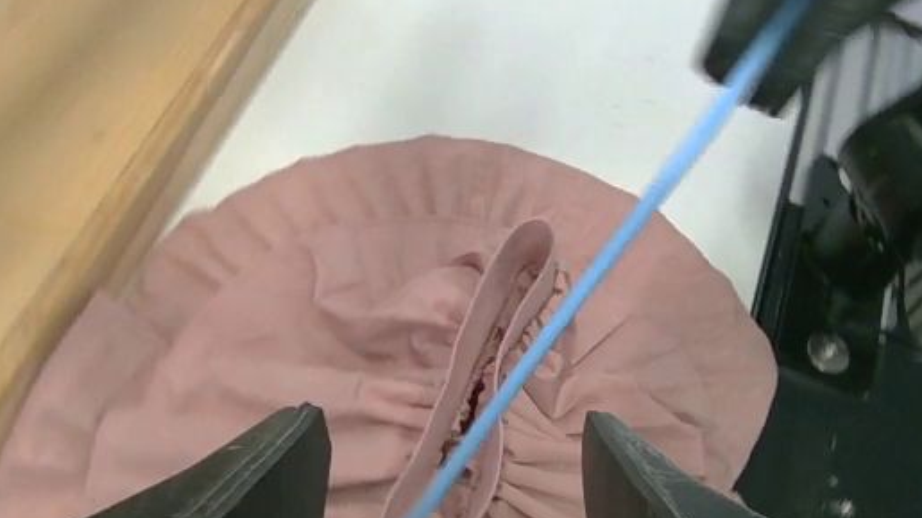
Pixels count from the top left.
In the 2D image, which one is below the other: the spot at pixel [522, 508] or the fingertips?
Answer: The spot at pixel [522, 508] appears below the fingertips in the 2D image.
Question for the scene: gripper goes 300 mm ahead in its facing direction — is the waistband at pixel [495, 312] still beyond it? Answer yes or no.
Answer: No
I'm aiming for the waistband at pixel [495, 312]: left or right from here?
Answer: The answer is right.
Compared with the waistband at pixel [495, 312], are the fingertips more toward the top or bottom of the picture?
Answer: The fingertips are closer to the bottom edge than the waistband at pixel [495, 312].
